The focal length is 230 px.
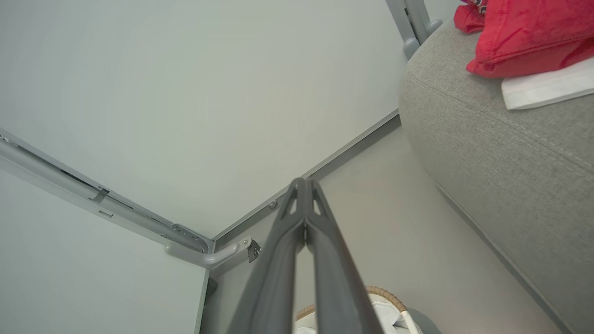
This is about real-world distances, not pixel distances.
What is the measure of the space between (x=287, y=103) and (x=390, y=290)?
52.0 cm

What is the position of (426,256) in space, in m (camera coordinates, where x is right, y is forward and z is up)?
(0.274, 0.472, -0.189)

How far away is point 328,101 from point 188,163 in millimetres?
473

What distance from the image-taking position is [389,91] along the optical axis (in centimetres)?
65.2

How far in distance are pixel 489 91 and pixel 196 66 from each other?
22.78 inches

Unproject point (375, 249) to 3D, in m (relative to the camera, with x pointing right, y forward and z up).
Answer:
(0.193, 0.553, -0.204)

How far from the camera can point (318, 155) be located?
754 mm

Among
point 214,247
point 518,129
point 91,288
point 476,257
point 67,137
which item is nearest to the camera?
point 518,129

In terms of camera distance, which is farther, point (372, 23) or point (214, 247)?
point (214, 247)

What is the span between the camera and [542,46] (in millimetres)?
158

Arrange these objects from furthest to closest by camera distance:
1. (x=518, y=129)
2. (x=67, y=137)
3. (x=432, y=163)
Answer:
(x=67, y=137) → (x=432, y=163) → (x=518, y=129)

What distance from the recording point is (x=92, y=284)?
0.527 metres

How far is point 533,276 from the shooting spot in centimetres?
25.1

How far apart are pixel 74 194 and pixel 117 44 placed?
0.430 meters

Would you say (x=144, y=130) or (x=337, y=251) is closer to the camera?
(x=337, y=251)

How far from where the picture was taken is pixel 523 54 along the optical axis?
0.553 feet

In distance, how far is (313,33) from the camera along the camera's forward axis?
0.544m

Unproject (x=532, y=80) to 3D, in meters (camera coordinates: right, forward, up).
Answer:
(0.199, 0.181, 0.072)

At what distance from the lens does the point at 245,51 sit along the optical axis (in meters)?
0.549

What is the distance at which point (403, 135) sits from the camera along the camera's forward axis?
0.711m

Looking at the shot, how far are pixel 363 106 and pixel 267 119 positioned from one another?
0.283 m

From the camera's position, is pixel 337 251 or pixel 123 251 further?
pixel 123 251

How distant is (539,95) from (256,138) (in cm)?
60.6
